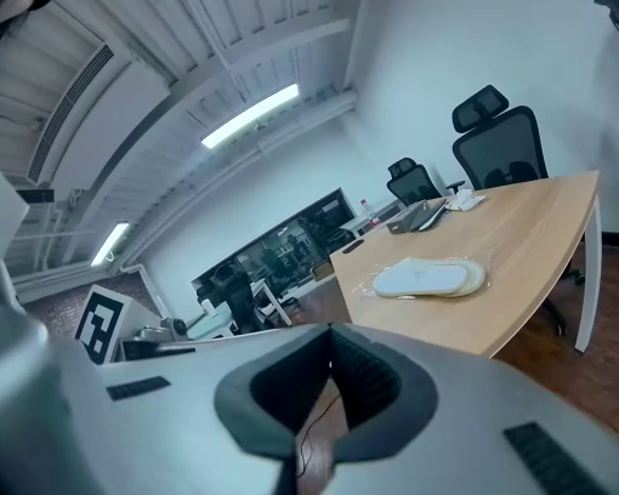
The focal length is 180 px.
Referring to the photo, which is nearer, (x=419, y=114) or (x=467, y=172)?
(x=467, y=172)

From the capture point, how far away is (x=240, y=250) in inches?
140.76

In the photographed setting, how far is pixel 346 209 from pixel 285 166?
1.377 metres

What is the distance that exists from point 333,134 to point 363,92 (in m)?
1.006

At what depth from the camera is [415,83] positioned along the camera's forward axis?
1227 millimetres

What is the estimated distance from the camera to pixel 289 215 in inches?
131.69

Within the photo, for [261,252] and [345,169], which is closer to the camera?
[345,169]

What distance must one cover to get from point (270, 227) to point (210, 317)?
1.970 meters

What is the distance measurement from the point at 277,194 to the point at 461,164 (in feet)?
9.526

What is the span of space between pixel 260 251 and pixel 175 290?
2.246m

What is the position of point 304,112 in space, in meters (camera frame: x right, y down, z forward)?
(-0.124, -2.071, 2.422)

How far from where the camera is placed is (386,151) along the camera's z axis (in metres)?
2.524

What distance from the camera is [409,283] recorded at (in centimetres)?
38.9

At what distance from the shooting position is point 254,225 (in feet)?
11.136

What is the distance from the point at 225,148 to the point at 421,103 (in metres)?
3.171

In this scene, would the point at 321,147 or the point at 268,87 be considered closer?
the point at 268,87

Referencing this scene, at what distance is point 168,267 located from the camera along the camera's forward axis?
11.796 feet

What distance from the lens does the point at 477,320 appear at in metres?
0.208

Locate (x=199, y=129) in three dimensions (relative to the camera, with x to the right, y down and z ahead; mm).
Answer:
(-1622, -1663, 2175)

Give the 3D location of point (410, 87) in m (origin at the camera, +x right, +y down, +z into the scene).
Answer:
(1.005, -1.637, 1.323)

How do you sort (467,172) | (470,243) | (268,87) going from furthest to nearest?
1. (268,87)
2. (467,172)
3. (470,243)

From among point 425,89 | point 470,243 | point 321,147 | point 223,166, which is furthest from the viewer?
point 321,147

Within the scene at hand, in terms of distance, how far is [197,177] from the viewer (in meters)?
2.723
